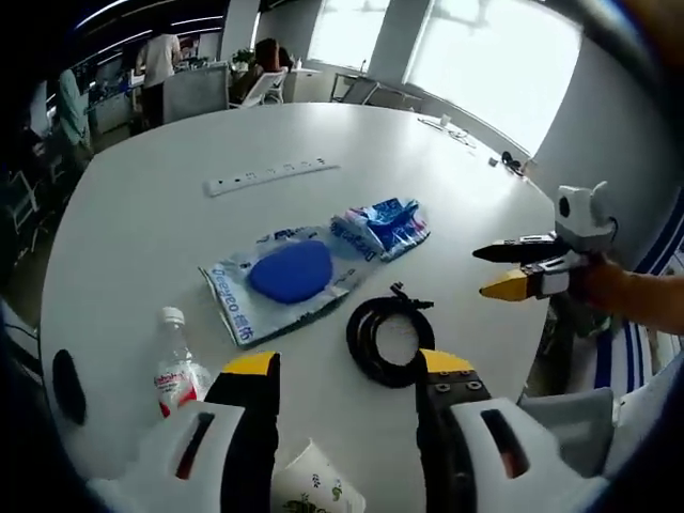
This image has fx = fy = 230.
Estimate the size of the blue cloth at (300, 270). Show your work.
Actual span: about 10.7 cm
Endpoints: (251, 287), (332, 260)
Apparent span = sqrt((332 - 251)^2 + (287 - 260)^2) = 85 px
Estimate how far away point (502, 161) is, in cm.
119.6
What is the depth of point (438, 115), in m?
1.998
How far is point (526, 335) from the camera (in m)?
0.295
